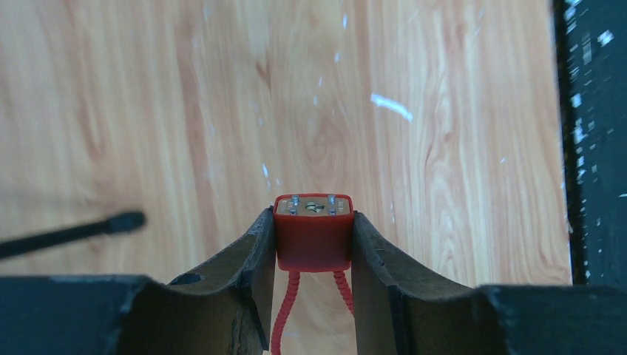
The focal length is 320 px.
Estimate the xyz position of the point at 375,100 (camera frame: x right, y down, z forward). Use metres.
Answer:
(0.041, -0.059, 0.234)

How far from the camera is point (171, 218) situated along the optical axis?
0.868 feet

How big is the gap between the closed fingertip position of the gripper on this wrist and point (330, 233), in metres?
0.02

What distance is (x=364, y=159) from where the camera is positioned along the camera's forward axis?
0.780 ft

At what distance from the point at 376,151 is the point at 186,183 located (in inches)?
6.09

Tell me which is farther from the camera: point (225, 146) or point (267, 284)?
point (225, 146)

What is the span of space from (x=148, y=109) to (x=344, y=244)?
21.6 cm

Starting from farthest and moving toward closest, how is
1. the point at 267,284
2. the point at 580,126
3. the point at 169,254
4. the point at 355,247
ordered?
the point at 169,254
the point at 580,126
the point at 355,247
the point at 267,284

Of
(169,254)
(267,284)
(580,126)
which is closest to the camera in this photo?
(267,284)

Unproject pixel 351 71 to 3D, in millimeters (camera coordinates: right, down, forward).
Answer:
(24, -80, 235)

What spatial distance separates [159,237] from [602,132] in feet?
1.11

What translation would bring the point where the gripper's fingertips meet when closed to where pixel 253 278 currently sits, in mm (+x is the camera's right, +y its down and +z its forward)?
(-15, 7, -71)

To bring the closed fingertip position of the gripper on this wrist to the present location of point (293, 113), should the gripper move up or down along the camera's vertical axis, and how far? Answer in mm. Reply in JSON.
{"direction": "up", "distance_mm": 68}

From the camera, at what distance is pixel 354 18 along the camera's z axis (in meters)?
0.23

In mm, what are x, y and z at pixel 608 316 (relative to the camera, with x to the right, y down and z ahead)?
(30, 14, 33)

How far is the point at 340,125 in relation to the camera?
239 mm

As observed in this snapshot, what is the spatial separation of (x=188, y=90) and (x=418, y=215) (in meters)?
0.20

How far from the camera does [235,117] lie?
0.25 m

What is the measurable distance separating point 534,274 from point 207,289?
242 millimetres

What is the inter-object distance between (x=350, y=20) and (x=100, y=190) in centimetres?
24.9

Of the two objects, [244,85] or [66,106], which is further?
[66,106]

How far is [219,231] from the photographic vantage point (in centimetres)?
25.9

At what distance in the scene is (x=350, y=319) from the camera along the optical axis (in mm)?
248

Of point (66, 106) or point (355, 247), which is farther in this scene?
point (66, 106)

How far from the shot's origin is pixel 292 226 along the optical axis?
129 mm

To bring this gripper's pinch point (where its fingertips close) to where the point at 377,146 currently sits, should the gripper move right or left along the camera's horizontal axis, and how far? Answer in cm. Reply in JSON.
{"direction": "right", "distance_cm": 4.4}

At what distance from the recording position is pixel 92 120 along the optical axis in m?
0.27
